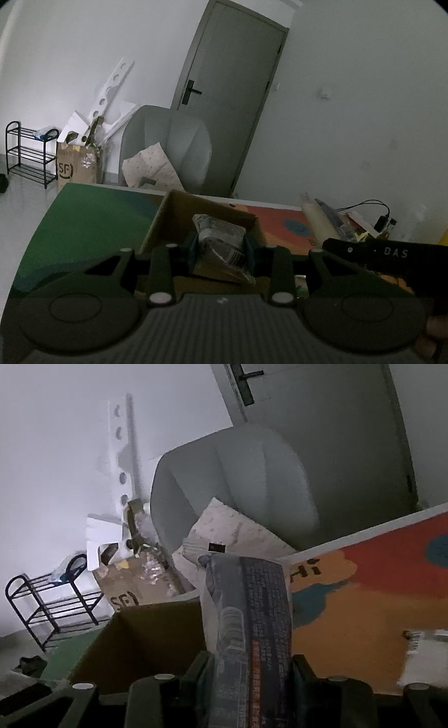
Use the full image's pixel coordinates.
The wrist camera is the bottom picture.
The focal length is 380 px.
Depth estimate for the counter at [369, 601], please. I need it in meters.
0.40 meters
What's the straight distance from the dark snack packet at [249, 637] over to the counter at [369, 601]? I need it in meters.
0.32 meters
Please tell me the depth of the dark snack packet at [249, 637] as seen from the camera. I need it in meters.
0.13 meters
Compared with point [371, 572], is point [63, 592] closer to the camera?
nope
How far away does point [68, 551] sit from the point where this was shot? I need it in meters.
2.12 meters
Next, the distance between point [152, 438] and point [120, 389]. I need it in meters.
0.32 meters
